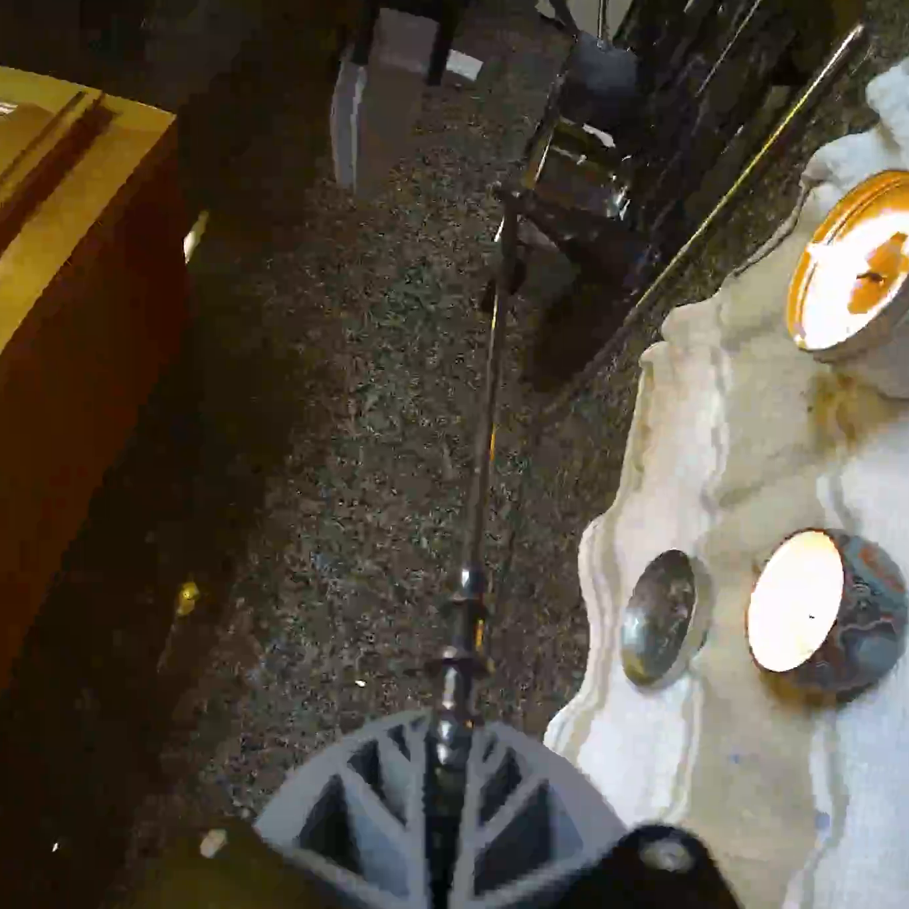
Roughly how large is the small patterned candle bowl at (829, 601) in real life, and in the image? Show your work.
True span ≈ 5.8 cm
Edges: (811, 690), (845, 532)
Span in pixels = √((845 - 811)² + (690 - 532)²) = 162 px
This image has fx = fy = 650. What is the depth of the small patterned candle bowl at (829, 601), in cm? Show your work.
Distance from the camera = focal length × true span / span in pixels = 650 × 5.8 / 162 = 23.3 cm
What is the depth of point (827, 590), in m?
0.220
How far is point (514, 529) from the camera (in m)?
0.784
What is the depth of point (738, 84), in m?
0.474
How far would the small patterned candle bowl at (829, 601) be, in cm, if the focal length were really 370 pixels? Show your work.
Distance from the camera = focal length × true span / span in pixels = 370 × 5.8 / 162 = 13.2 cm
